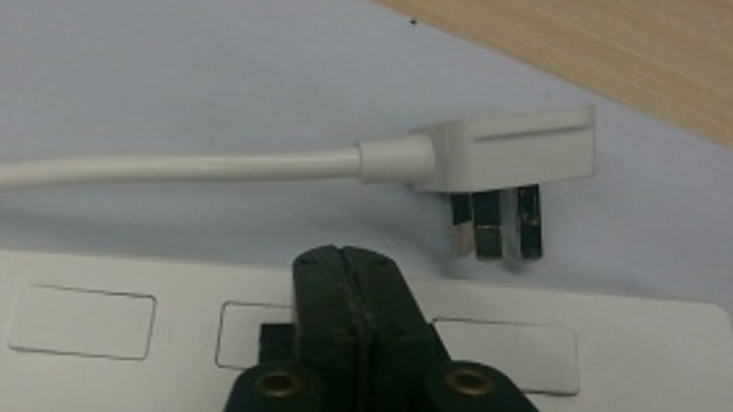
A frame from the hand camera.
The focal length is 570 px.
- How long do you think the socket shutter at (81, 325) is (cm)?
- Estimated 3.0 centimetres.
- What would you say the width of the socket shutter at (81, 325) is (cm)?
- 1.4 centimetres, roughly.
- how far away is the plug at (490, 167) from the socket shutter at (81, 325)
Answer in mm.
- 94 millimetres
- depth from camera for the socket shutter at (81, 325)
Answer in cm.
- It's 12.0 centimetres away.
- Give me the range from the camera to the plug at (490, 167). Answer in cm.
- Its depth is about 12.1 centimetres.
